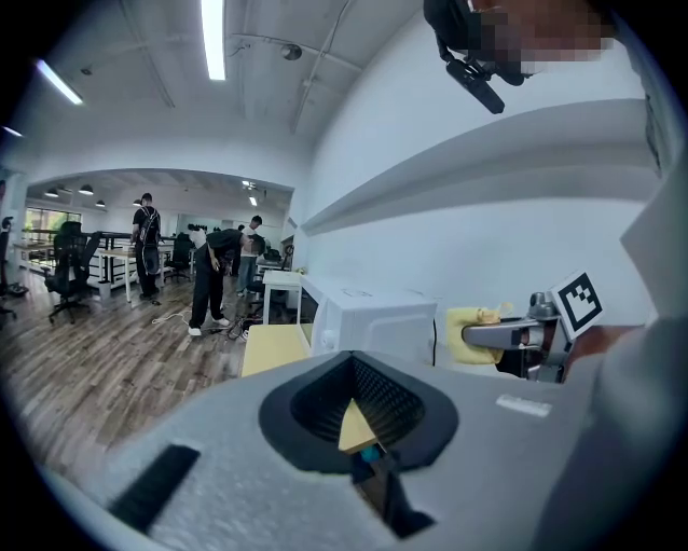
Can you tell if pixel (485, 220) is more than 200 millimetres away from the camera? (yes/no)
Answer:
yes
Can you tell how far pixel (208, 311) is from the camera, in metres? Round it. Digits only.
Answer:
2.05
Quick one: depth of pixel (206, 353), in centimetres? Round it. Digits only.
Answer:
125
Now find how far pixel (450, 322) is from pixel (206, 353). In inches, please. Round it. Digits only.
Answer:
78
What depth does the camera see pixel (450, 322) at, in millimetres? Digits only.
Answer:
218
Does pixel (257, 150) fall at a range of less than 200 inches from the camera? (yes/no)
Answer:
yes
